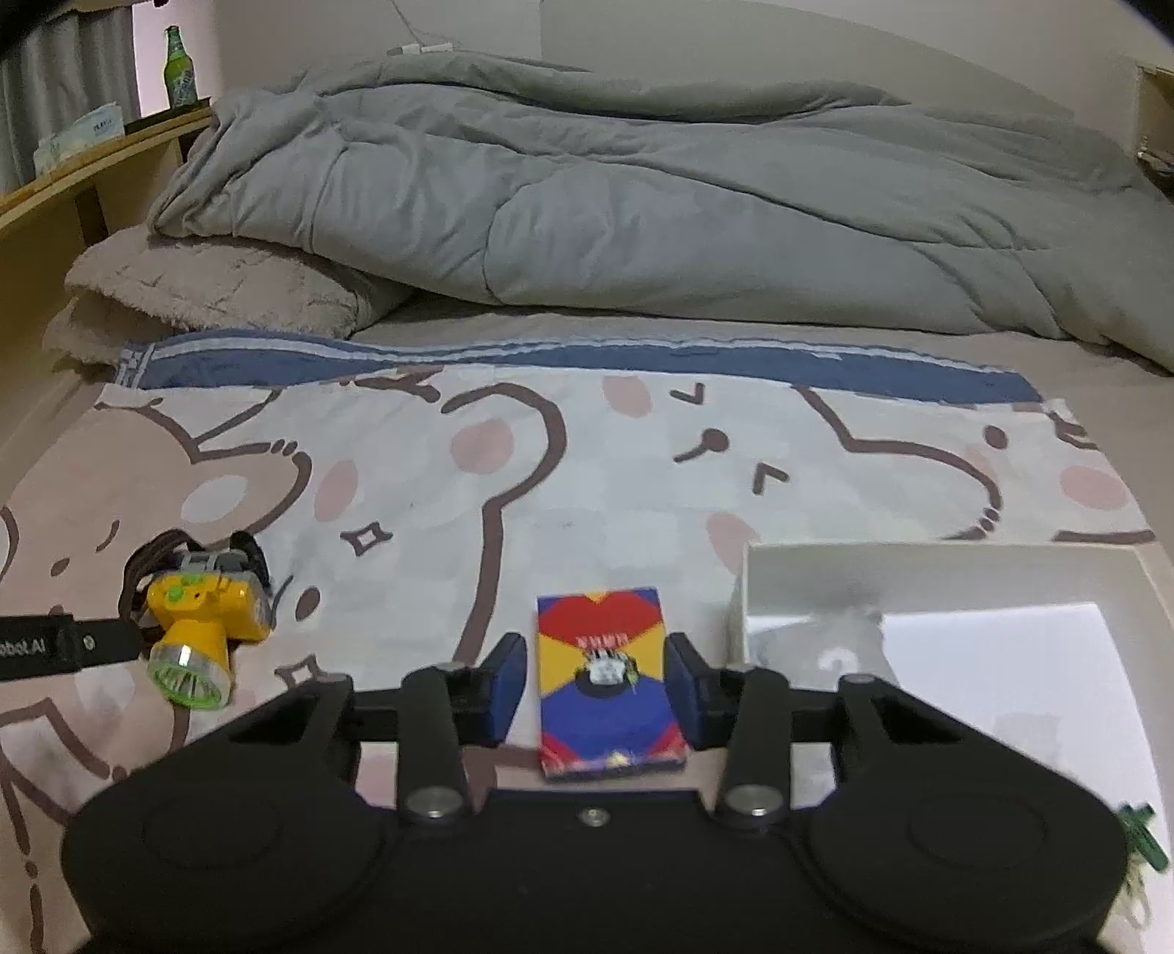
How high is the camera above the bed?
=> approximately 244 mm
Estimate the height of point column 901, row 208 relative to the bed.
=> approximately 79 mm
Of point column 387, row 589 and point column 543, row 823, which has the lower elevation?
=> point column 387, row 589
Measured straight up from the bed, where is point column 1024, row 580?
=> approximately 30 mm
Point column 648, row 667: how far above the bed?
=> approximately 20 mm
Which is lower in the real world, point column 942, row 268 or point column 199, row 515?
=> point column 199, row 515
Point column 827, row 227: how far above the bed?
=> approximately 49 mm
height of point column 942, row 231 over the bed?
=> approximately 68 mm
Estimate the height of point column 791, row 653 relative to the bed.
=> approximately 24 mm
